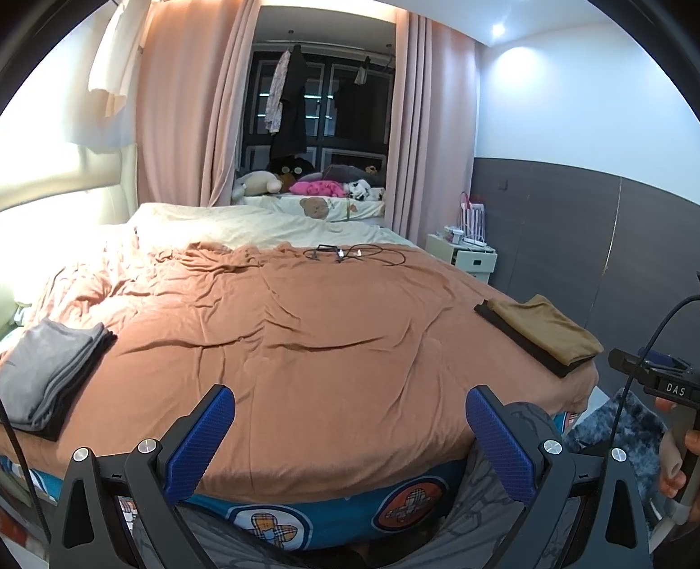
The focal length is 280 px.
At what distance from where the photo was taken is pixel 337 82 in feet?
7.948

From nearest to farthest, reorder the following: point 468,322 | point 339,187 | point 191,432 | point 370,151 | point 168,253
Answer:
point 191,432, point 468,322, point 168,253, point 339,187, point 370,151

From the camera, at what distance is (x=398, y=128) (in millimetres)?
1776

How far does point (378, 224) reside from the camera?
2.111 m

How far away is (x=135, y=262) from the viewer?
85.6 centimetres

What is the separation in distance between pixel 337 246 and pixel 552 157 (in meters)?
1.564

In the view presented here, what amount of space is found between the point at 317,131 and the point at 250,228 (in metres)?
1.865

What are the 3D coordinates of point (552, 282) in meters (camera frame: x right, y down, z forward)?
(1.300, -0.036, 1.450)

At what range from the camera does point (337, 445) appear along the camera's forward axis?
1.151ft

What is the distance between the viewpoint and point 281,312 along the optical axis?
0.718 metres

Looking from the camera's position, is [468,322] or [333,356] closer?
[333,356]

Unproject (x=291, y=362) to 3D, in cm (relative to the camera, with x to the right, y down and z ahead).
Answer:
(-11.5, 15.2, 52.4)

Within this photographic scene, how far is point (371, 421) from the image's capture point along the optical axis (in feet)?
1.308

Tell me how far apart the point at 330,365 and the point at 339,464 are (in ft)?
0.723

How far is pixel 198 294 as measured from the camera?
774 millimetres

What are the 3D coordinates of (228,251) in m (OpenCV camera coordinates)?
(-0.515, -0.148, 1.101)

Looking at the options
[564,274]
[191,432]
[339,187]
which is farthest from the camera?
[339,187]

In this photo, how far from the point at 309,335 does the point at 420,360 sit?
9.88 inches

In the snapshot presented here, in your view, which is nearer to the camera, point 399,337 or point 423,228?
point 399,337

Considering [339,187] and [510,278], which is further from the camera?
[339,187]

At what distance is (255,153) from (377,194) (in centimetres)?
136.8

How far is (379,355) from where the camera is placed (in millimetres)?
570

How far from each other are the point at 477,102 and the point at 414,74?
0.738m
